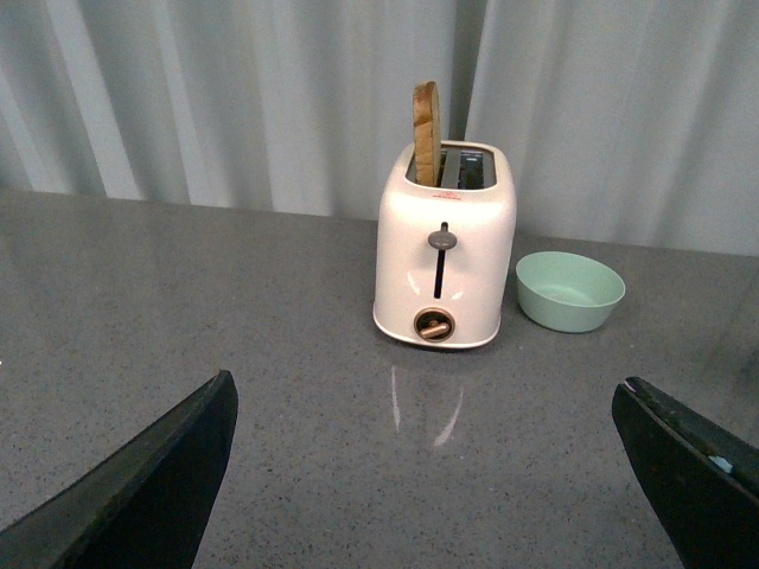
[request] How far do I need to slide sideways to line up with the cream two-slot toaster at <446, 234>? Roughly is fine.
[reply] Right by 0.05 m.
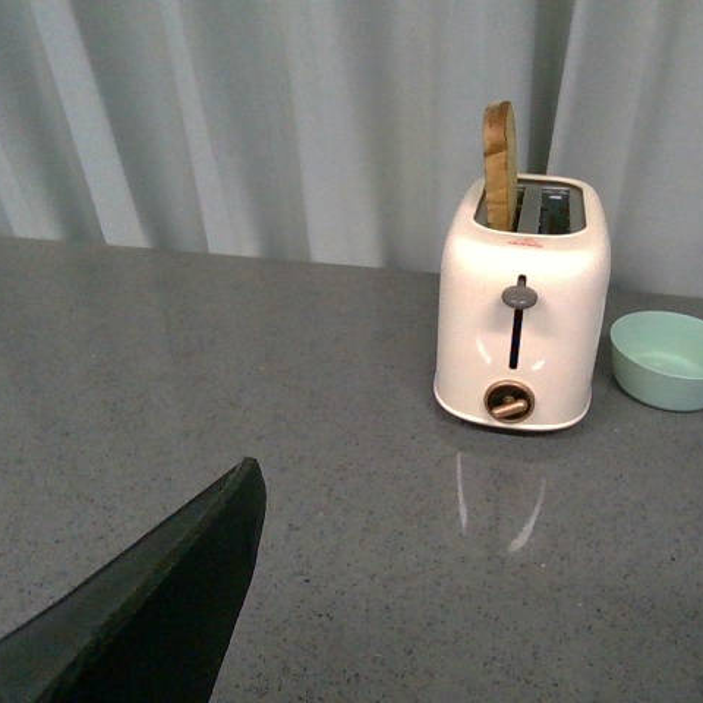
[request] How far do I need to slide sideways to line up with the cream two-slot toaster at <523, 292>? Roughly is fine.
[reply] Right by 0.05 m.
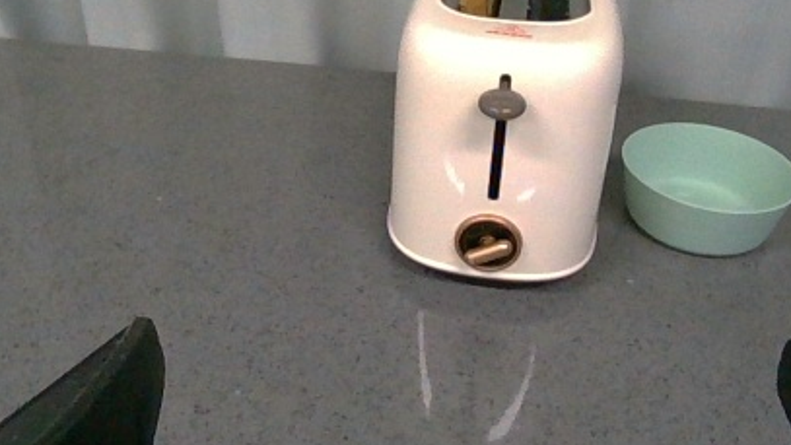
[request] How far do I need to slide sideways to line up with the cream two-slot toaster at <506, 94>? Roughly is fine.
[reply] Right by 0.05 m.
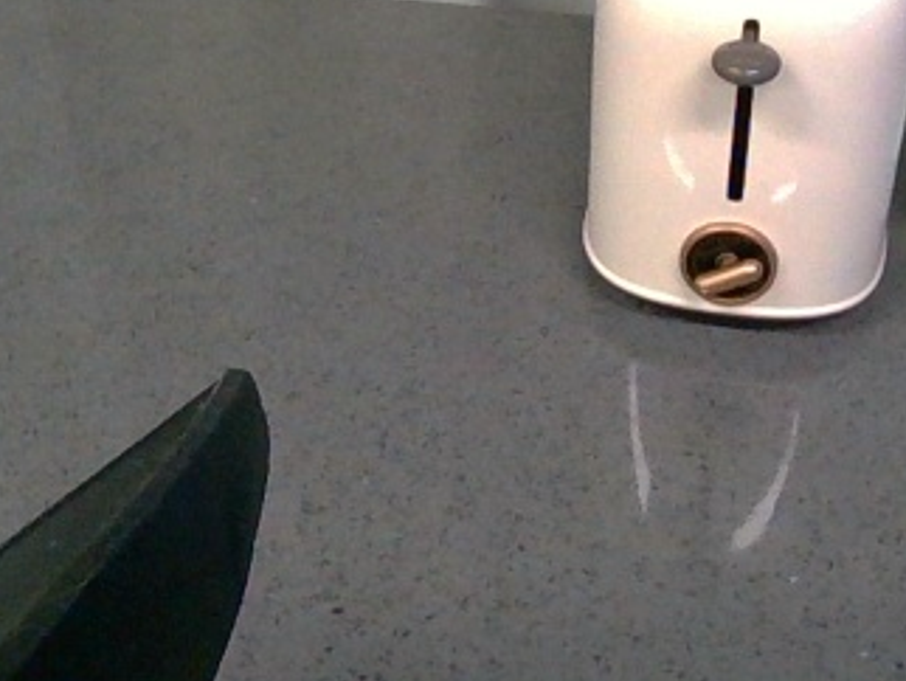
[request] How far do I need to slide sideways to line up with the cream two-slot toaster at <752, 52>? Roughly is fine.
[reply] Right by 0.04 m.
